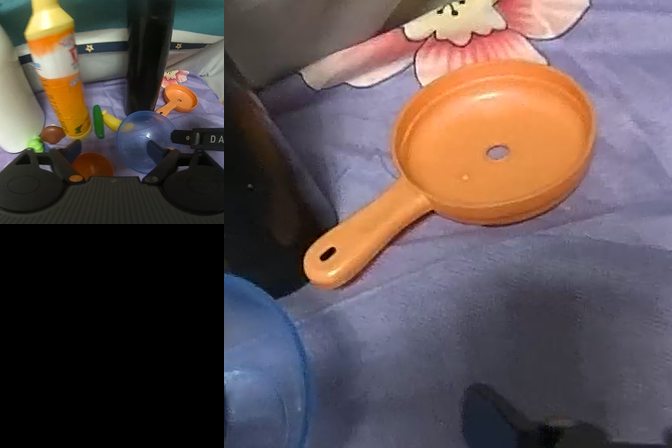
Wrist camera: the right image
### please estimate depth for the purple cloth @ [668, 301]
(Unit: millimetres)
204mm

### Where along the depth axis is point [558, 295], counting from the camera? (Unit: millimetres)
215mm

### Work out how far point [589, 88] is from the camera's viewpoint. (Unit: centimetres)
27.9cm

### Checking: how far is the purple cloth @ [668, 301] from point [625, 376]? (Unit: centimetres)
3.3cm

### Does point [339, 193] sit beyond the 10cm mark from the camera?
yes

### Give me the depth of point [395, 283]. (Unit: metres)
0.235m

